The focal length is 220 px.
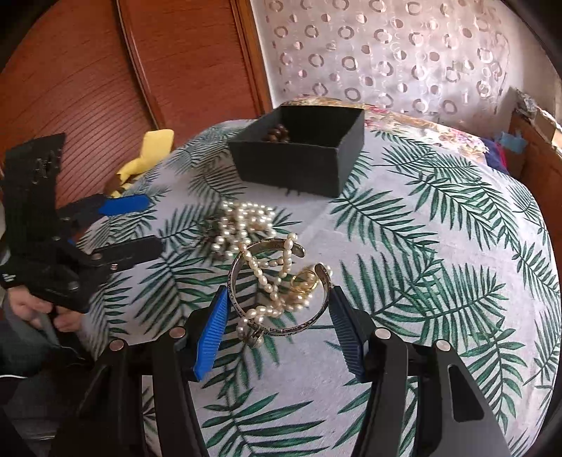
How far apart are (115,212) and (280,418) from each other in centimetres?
23.5

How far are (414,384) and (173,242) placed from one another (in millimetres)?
250

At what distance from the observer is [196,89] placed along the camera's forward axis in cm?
83.5

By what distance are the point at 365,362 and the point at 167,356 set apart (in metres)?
0.072

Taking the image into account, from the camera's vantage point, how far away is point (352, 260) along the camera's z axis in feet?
0.536

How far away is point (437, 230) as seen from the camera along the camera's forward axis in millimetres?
162

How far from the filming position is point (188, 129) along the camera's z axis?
90.5cm

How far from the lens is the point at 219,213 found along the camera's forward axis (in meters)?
0.231

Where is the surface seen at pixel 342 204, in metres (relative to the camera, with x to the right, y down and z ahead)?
(0.062, -0.032, 0.204)

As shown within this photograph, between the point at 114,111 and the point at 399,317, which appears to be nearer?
the point at 399,317

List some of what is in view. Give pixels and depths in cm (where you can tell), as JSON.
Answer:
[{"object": "gold ring", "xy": [303, 281]}, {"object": "black open box", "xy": [299, 154], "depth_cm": 19.1}, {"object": "yellow plush toy", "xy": [147, 154], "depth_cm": 55.3}, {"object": "wooden headboard", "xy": [105, 70]}, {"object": "metal cuff bangle", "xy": [277, 288]}]

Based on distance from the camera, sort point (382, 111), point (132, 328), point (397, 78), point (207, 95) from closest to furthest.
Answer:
point (132, 328) → point (207, 95) → point (382, 111) → point (397, 78)

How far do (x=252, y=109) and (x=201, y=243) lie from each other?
132.5 centimetres

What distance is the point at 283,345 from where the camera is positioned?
131 mm

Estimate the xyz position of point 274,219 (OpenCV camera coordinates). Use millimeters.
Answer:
(-5, -17, 208)

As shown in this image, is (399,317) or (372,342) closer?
(372,342)

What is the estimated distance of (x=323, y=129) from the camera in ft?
0.894

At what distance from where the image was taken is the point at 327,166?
185 millimetres
